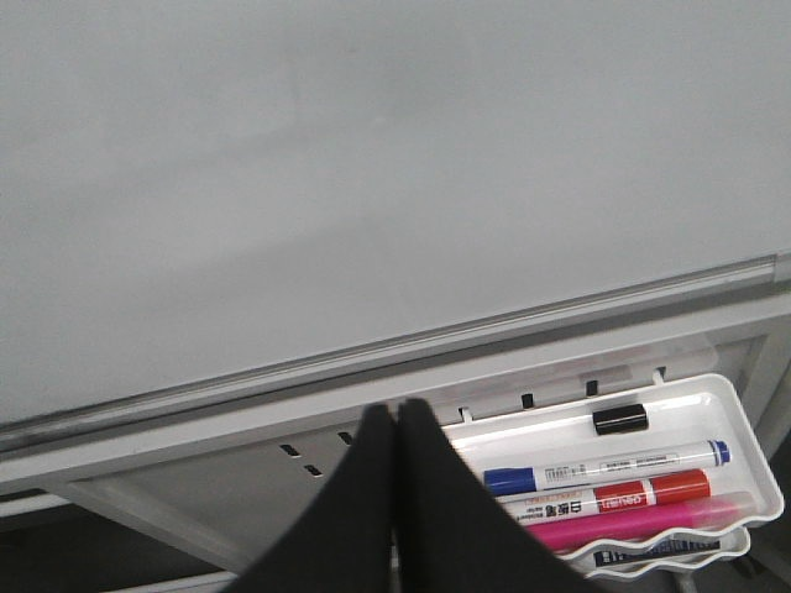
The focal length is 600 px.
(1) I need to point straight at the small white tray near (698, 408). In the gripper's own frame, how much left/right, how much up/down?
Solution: 18.6 centimeters to the right; 13.3 centimeters down
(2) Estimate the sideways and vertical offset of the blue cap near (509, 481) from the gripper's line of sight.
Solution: 7.1 centimeters to the right; 17.8 centimeters down
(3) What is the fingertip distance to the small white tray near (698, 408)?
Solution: 32.0 centimeters
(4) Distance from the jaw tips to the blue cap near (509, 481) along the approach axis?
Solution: 21.2 centimeters
